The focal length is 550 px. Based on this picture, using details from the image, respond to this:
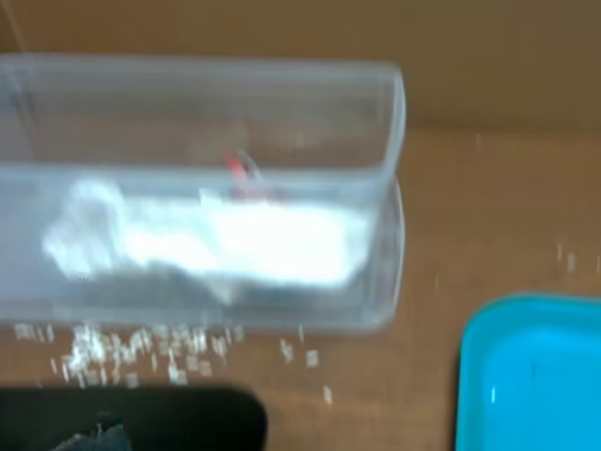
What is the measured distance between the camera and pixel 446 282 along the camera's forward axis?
36.6 centimetres

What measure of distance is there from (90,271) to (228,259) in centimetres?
8.5

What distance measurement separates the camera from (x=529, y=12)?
505 mm

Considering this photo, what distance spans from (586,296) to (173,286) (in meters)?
0.265

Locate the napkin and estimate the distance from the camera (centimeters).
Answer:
(193,245), 32.2 centimeters

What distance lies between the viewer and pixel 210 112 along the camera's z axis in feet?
1.551

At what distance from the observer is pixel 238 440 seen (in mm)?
258

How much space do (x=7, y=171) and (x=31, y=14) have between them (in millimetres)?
389

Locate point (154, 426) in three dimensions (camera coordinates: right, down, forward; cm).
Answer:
(-6.6, 9.3, 26.2)

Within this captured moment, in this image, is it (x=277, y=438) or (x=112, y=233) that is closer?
(x=277, y=438)

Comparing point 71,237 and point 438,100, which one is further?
point 438,100

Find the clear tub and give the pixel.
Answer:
(362, 114)

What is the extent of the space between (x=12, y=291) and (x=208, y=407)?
0.600ft

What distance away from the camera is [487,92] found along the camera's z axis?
555mm

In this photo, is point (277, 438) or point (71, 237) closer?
point (277, 438)

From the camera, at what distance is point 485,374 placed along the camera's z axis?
0.288 m

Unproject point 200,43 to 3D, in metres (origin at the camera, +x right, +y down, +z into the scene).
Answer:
(-0.100, -0.187, 0.598)

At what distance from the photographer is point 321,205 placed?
0.289m

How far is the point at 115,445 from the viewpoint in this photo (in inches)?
3.74
